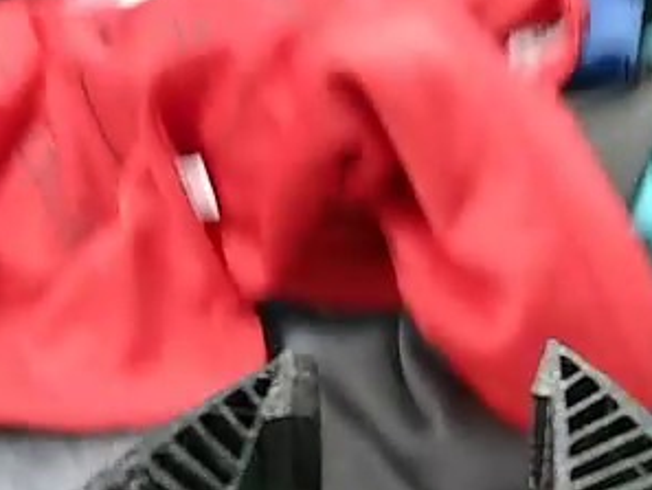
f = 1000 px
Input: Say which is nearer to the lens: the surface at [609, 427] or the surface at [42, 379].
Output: surface at [609, 427]
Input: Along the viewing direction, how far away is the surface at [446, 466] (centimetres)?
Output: 30.7
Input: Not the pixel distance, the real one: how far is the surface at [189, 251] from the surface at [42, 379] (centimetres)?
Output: 7.1
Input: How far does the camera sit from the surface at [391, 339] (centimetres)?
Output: 35.2
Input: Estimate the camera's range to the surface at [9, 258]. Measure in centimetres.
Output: 39.3
